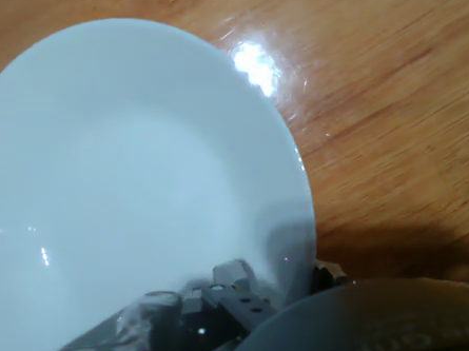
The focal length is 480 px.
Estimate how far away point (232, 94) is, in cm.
22.3
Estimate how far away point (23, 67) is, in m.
0.229
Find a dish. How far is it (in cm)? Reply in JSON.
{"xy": [129, 182], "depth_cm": 24.9}
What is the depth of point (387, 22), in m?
0.257
